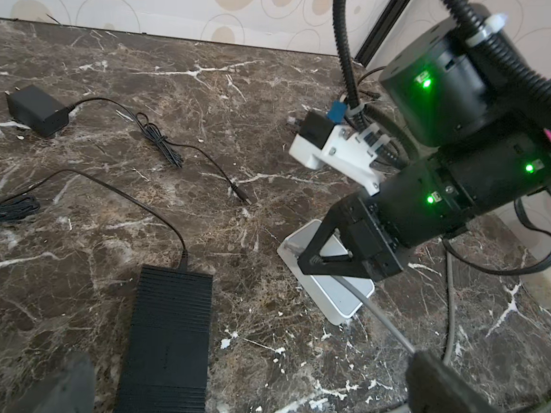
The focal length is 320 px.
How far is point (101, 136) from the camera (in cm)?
39.1
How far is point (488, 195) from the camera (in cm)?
21.5
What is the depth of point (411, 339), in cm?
37.6
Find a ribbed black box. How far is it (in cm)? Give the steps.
Position in the image: (160, 408)
Edge pixels: (123, 369), (206, 379)
Apparent span = sqrt((206 - 123)**2 + (379 - 369)**2) = 84 px
Real span ~ 6.4 cm
Distance = focal length * real span / apparent span = 320 * 6.4 / 84 = 24.4 cm
